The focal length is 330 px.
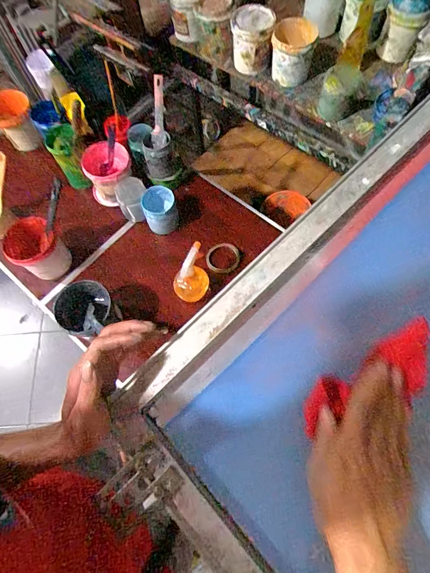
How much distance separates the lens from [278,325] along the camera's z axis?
39.3cm

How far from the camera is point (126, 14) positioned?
1.067 meters

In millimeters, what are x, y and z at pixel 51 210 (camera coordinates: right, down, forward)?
(-530, -248, 1062)

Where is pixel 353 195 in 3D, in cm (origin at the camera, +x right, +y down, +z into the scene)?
(17.1, -11.2, 40.4)

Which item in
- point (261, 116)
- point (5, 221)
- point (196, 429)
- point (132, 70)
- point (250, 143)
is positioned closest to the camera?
point (196, 429)

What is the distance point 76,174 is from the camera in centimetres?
93.9

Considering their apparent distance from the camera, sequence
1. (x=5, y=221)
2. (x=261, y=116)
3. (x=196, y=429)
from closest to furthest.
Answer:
(x=196, y=429) < (x=5, y=221) < (x=261, y=116)

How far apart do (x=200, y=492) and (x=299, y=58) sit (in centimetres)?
107.4

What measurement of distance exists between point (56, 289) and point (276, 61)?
2.929 feet

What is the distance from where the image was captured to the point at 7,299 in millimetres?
1573

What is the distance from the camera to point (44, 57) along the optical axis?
980 mm

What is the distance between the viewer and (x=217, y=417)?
1.216ft

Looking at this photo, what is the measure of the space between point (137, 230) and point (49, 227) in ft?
0.769

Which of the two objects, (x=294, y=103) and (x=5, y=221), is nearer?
(x=5, y=221)

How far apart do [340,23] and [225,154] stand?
2.647 feet

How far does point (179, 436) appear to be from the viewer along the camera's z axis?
365 mm

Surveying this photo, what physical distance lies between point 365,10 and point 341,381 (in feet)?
3.194

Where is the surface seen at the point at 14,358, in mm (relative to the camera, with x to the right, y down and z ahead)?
(-971, 351, 1588)

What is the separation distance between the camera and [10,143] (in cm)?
101.5

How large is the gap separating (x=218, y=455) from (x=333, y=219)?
0.303 meters

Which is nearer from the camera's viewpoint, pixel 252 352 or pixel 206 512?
pixel 206 512

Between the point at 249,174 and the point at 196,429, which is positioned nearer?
the point at 196,429

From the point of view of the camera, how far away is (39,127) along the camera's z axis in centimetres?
87.8
